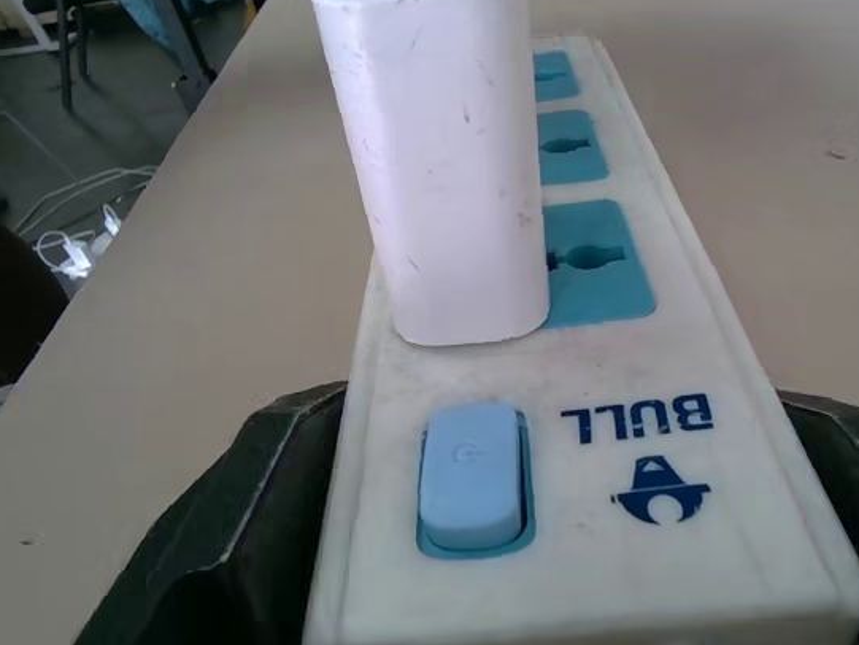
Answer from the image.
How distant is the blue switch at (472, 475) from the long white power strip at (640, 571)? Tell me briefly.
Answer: Straight line: 2.0 centimeters.
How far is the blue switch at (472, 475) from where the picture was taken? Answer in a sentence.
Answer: Its depth is about 6.9 centimeters.
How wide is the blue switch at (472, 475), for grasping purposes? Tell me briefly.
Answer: Best guess: 1.1 centimeters.
